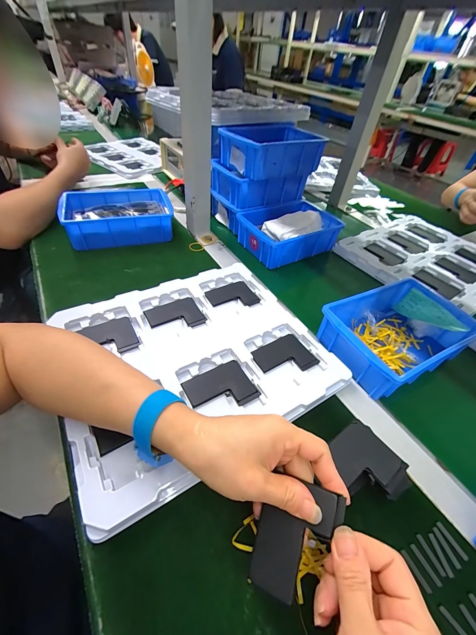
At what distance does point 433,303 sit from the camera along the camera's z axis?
1.374 feet

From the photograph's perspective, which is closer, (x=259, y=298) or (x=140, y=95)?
(x=259, y=298)

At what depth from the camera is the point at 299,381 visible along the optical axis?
0.341 m

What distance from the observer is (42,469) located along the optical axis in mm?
878

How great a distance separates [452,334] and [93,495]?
51.2cm

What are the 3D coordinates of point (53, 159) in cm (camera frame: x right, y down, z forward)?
(-46.9, -40.0, 67.7)

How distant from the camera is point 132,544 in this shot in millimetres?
226

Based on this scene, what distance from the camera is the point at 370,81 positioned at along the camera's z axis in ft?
1.971

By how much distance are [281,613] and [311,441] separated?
5.27 inches

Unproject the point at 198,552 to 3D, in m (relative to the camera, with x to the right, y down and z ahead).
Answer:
(-0.034, 0.201, 0.228)

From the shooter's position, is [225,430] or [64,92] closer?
[225,430]

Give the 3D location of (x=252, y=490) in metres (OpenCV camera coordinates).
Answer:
(0.010, 0.124, 0.191)

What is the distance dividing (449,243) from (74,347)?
802 millimetres

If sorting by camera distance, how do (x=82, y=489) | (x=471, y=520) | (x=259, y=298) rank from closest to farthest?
1. (x=82, y=489)
2. (x=471, y=520)
3. (x=259, y=298)

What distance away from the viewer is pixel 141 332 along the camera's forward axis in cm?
37.2

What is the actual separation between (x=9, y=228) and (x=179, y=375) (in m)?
0.455

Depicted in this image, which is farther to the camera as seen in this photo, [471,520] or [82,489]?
[471,520]

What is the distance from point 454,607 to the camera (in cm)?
21.9

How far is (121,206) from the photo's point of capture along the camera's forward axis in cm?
56.1

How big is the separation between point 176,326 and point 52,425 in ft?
2.956

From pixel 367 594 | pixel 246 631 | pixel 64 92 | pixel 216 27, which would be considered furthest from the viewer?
pixel 64 92

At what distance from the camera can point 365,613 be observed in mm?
155

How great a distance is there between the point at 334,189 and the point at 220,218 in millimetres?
373
